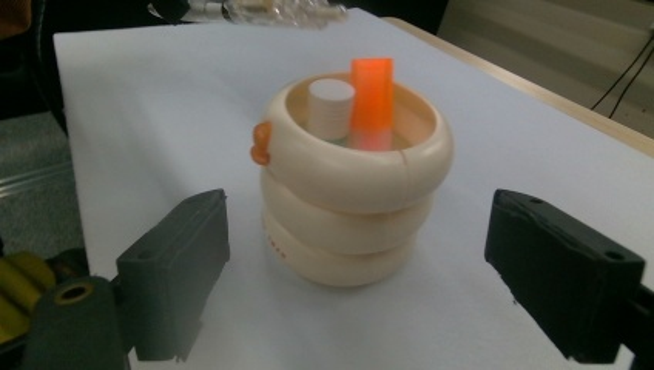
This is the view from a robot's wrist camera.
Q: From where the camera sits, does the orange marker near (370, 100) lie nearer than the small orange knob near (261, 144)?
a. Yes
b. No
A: b
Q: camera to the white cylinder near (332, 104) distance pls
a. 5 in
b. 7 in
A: b
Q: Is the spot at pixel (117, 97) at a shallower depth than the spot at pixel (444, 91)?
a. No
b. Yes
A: b
